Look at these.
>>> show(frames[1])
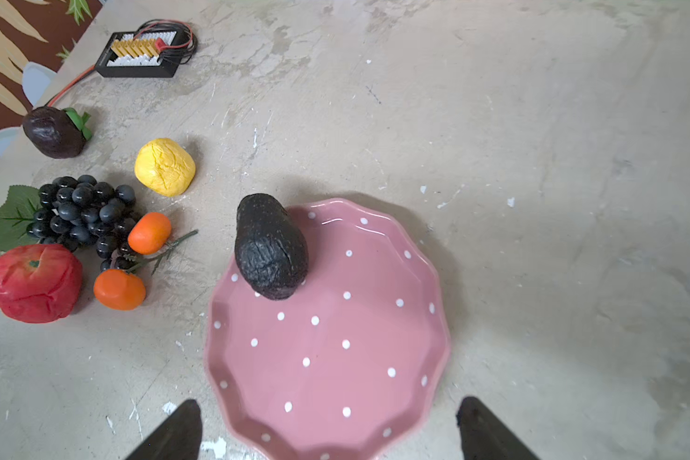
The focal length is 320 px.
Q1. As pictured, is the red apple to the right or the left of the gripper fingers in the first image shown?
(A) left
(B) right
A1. A

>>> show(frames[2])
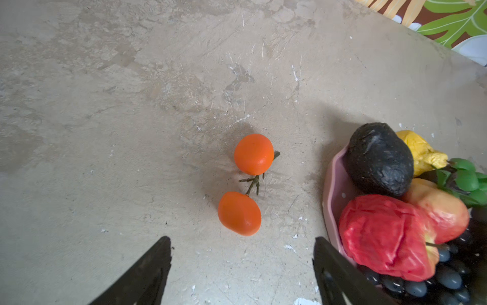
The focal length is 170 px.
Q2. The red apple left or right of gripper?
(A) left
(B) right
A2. B

